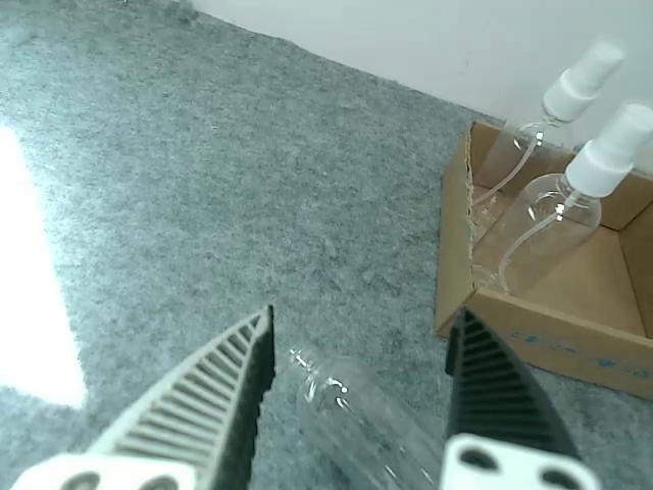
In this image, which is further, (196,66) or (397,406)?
(196,66)

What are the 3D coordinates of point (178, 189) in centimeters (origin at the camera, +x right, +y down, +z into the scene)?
(-11.2, -4.7, 35.0)

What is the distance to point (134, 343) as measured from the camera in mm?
275

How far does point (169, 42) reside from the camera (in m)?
0.451

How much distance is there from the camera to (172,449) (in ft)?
0.269

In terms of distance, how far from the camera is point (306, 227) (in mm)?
356

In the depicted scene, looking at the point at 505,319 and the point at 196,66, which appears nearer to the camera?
the point at 505,319

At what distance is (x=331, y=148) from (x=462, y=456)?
1.172ft

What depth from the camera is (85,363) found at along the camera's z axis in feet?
0.847

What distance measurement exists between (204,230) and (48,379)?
13.6 centimetres

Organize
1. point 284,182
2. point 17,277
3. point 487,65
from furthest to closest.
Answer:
1. point 487,65
2. point 284,182
3. point 17,277

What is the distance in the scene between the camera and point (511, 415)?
8.8cm

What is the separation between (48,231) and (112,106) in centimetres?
13.5

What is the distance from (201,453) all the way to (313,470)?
193 millimetres

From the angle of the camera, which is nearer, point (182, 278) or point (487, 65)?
point (182, 278)

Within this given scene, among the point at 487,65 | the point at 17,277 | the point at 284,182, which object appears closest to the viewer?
the point at 17,277

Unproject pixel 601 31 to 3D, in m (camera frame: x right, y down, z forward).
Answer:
(0.273, -0.218, 0.456)

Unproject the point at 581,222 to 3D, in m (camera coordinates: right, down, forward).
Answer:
(0.153, -0.018, 0.278)

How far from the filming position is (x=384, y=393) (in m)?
0.291

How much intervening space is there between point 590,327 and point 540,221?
7.1 cm

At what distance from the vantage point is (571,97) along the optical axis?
0.987ft

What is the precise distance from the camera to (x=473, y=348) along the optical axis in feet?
0.364

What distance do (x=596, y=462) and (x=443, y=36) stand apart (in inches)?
16.48
